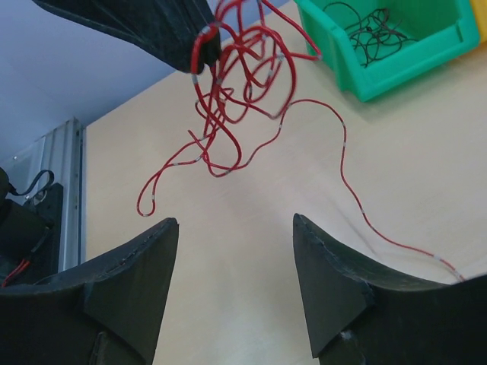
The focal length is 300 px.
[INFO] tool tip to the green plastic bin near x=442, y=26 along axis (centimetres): 23.4
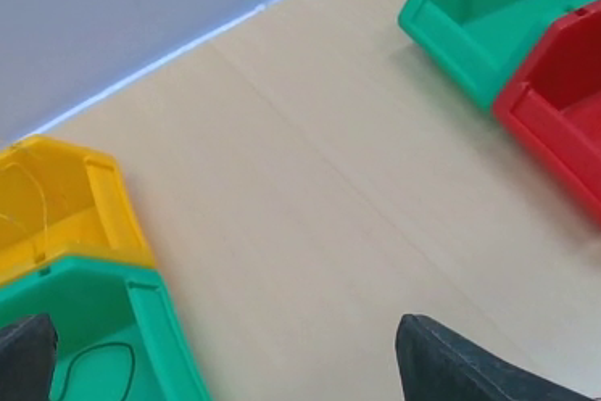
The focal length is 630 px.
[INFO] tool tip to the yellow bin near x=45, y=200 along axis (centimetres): 25.0
